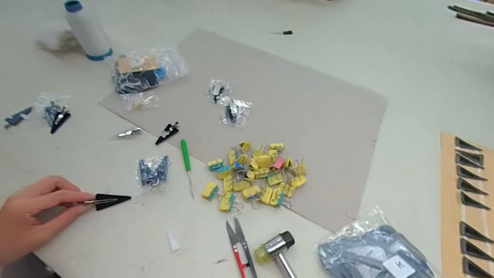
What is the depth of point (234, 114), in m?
0.46
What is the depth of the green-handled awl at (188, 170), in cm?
38.9
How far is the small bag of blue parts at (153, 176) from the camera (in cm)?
38.1
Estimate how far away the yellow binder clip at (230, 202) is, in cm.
35.6
